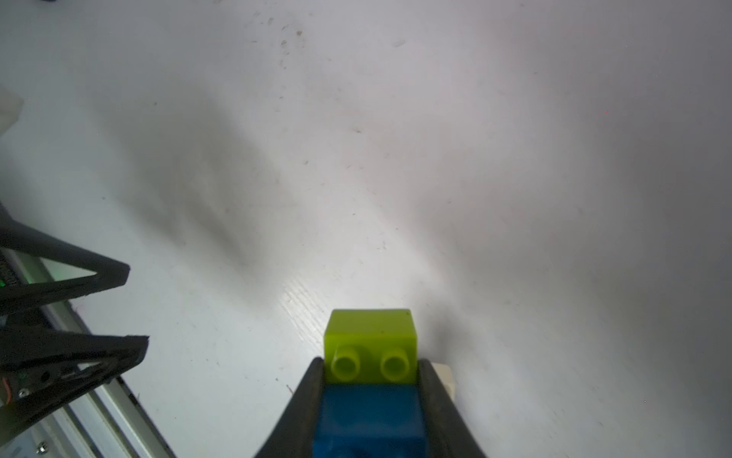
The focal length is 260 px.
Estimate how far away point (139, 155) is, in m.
0.222
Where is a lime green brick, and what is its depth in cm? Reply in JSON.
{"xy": [370, 339], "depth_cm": 8.5}
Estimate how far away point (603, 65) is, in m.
0.181
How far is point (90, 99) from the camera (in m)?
0.229
